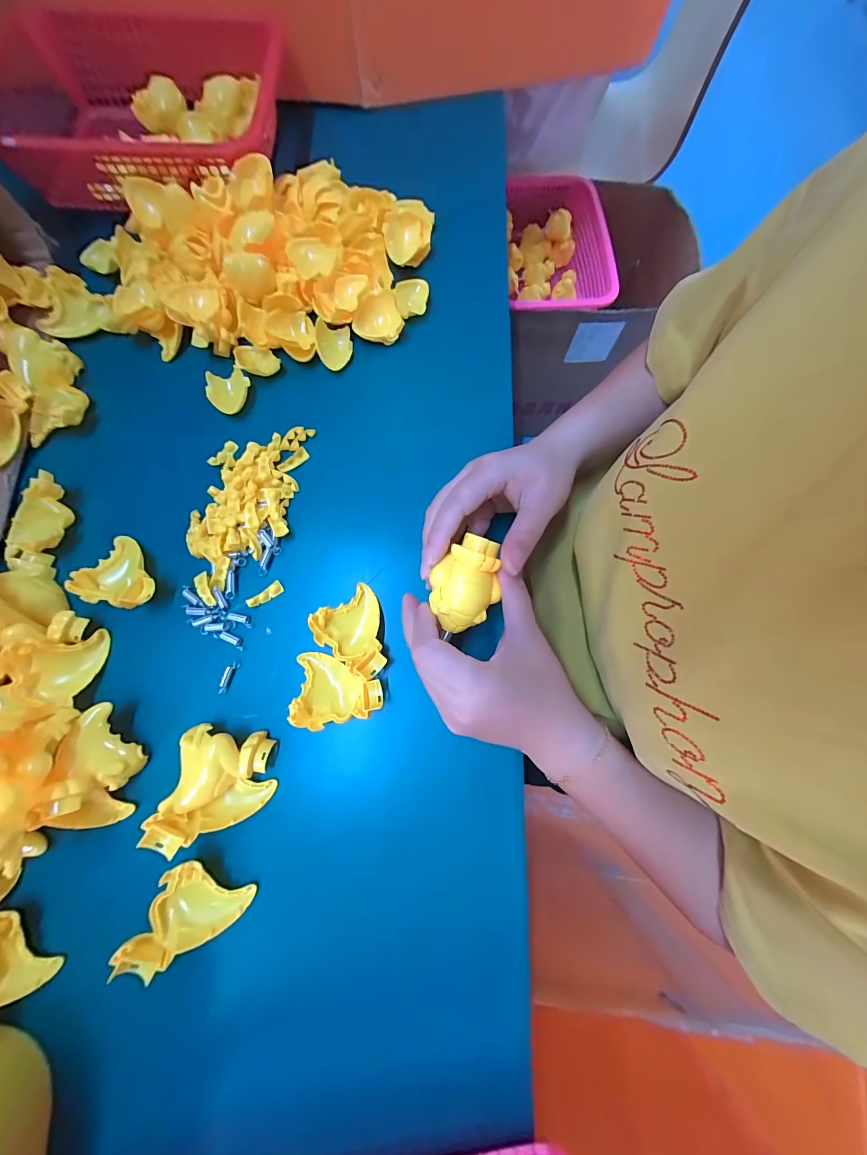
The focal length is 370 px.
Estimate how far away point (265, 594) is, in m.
0.305
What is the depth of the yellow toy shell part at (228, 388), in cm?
34.0
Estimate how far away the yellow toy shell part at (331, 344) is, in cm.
35.3
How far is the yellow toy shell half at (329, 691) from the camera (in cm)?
28.0
